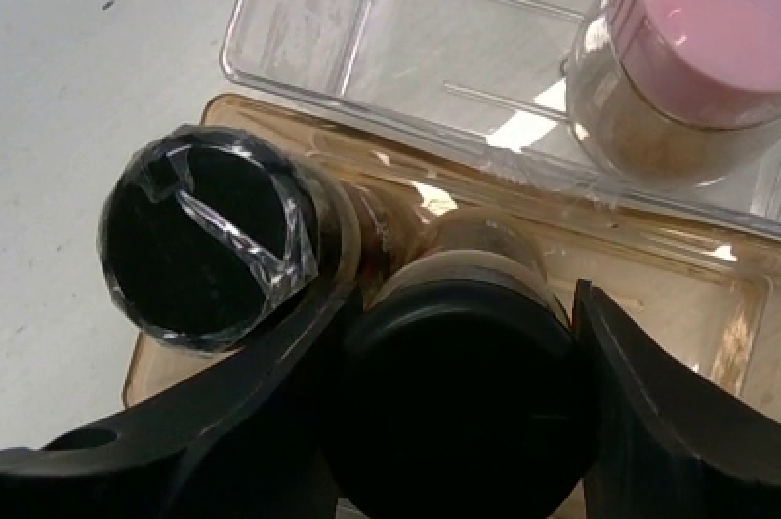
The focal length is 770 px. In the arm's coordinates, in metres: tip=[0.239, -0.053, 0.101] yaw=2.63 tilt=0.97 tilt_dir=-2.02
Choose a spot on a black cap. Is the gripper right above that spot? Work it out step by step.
Black cap: at (463, 399)
Spot straight below the gripper: (468, 305)
Error right in the image ≈ 0.004 m
Error up in the image ≈ -0.014 m
Image right, in the arm's axes = (cos(yaw), sin(yaw)) = (cos(2.63), sin(2.63)) = (-0.872, 0.490)
Image up, in the arm's axes = (-sin(yaw), cos(yaw)) = (-0.490, -0.872)
Move = error right * image right + error up * image up = 0.004 * (-0.872, 0.490) + (-0.014) * (-0.490, -0.872) = (0.003, 0.014) m
New position = tip + move = (0.239, -0.053) + (0.003, 0.014) = (0.242, -0.039) m
Distance to move = sqrt(0.003^2 + 0.014^2) = 0.014 m
Lined up (within 0.02 m)? 0.014 < 0.02, so yes
